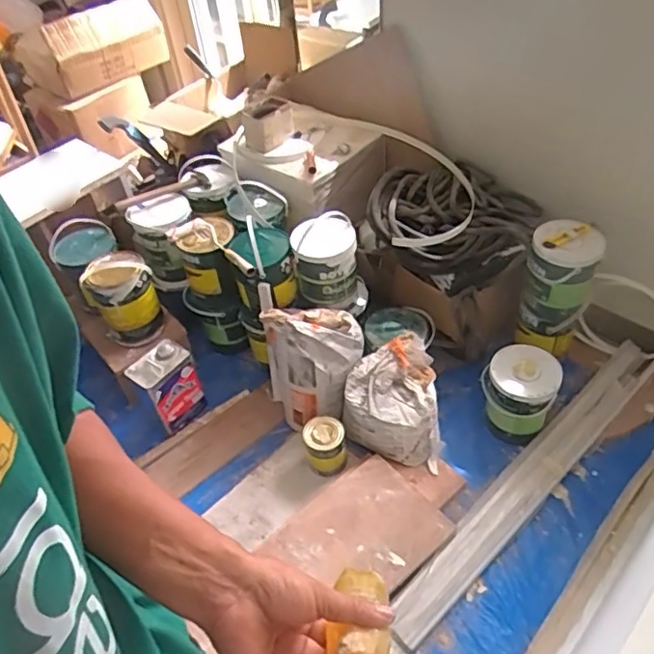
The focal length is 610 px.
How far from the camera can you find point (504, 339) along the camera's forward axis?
68.55 inches

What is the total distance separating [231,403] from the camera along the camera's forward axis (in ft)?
5.969

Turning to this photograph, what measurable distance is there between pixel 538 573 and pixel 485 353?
0.594 m

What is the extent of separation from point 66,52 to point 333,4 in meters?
0.946

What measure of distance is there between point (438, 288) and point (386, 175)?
365 millimetres

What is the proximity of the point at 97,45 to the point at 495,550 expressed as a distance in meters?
1.972

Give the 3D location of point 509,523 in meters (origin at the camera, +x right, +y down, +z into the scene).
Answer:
(0.457, 0.490, 1.514)

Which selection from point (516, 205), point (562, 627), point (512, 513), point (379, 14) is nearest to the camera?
point (562, 627)

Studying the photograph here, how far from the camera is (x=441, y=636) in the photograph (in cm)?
134.8

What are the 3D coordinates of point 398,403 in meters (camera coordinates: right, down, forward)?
(0.184, 0.196, 1.550)

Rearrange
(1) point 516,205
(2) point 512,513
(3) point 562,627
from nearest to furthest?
(3) point 562,627 < (2) point 512,513 < (1) point 516,205

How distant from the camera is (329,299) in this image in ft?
5.580

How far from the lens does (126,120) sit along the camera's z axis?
2039 millimetres

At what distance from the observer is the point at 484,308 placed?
5.714 ft

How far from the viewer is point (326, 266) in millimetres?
1611

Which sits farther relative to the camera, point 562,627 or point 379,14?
point 379,14

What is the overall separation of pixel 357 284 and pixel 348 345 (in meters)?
0.283

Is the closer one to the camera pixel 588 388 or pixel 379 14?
pixel 588 388

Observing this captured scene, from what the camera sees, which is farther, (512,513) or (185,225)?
(185,225)

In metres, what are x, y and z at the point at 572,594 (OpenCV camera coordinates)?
(0.565, 0.616, 1.393)

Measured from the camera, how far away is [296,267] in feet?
5.443

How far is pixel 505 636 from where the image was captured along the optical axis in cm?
135.5

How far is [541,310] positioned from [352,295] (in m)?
0.525
